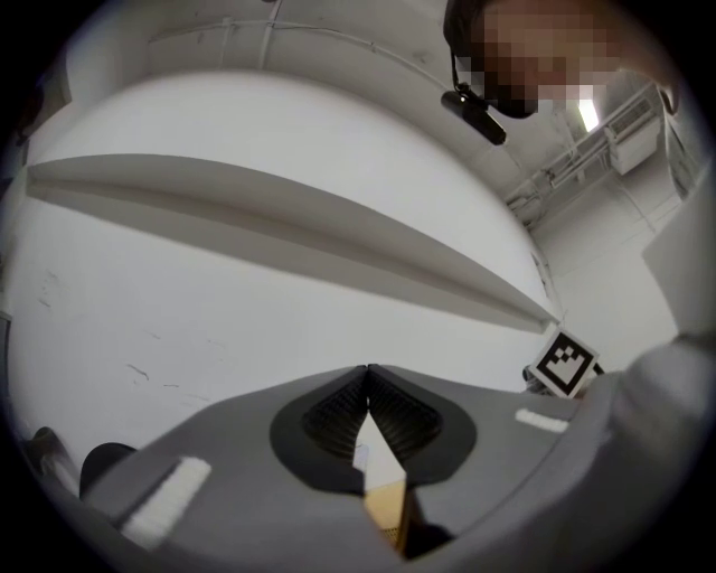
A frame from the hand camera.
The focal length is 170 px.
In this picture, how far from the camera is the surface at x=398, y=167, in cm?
58.5
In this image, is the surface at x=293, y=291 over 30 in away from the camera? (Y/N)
N
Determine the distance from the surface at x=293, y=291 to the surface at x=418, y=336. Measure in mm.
407
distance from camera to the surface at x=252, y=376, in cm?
29.9
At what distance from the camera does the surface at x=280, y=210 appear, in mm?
419
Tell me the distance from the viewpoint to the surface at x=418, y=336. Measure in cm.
52.2
